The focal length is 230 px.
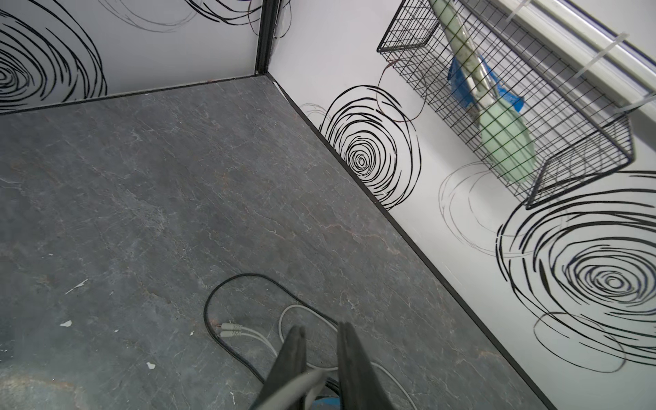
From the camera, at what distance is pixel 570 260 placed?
15.90 inches

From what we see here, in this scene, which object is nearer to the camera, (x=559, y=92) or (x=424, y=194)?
(x=559, y=92)

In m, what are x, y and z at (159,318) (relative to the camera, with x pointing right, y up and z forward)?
(-0.233, -0.156, 0.331)

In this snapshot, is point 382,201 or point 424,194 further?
point 382,201

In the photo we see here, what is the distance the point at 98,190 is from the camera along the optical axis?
384mm

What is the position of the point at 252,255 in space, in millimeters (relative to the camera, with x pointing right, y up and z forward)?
(-126, -90, 423)

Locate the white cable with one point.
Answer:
(305, 383)

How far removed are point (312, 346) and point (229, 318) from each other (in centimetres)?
14.3

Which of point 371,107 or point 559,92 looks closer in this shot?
point 559,92

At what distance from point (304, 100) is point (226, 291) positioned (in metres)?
0.55

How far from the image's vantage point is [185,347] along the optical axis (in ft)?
1.07

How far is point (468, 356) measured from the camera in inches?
18.94

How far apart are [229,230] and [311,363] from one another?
0.847 ft

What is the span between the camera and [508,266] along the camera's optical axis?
0.48 metres

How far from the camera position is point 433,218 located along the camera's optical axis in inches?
21.86

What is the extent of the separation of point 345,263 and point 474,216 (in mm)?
290

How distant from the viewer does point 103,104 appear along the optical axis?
0.46m

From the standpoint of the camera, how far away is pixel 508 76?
0.34 m
